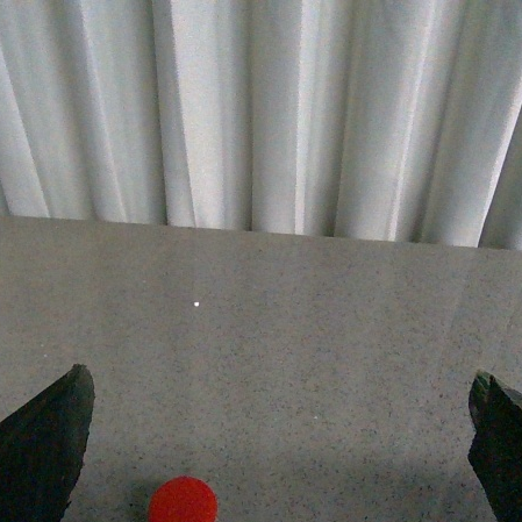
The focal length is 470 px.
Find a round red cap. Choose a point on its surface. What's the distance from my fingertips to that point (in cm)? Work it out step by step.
Where the fingertips would meet: pixel (276, 383), depth ≈ 10.2 cm
Round red cap: pixel (184, 509), depth ≈ 25.3 cm
Ahead = object depth - fingertip depth = 25.3 - 10.2 = 15.1 cm
Right of the fingertips ≈ -3.7 cm
Down from the fingertips ≈ 10.1 cm
Straight-line distance = √(ahead² + right² + down²) = √(15.1² + (-3.7)² + 10.1²) = 18.5 cm
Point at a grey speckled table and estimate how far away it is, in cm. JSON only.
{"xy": [306, 350], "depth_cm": 48.6}
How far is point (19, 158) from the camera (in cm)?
70.9
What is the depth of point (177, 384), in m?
0.44
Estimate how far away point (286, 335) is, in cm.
51.0
